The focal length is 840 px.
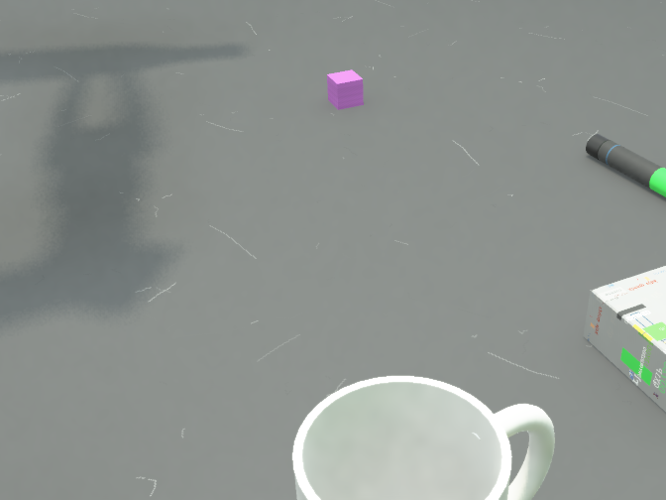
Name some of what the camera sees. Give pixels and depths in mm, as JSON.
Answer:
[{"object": "block", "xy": [345, 89], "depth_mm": 716}, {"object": "marker", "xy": [662, 181], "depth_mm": 571}]

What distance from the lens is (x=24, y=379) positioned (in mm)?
451

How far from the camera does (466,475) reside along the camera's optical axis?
318 millimetres

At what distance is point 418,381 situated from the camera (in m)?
0.308

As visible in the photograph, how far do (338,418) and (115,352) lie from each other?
7.86 inches

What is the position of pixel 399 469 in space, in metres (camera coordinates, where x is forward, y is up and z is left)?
(0.334, -0.087, -0.027)

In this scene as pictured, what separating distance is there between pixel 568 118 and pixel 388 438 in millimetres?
444

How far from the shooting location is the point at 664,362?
0.398m

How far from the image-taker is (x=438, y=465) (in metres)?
0.326

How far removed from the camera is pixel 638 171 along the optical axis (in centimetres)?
58.7

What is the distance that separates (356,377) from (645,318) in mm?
150

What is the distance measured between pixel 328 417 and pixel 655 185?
36.9 centimetres

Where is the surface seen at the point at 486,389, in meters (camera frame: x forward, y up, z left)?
(0.427, -0.071, -0.078)

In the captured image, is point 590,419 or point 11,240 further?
point 11,240

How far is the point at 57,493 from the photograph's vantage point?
38.5 centimetres

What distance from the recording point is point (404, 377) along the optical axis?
0.310 m
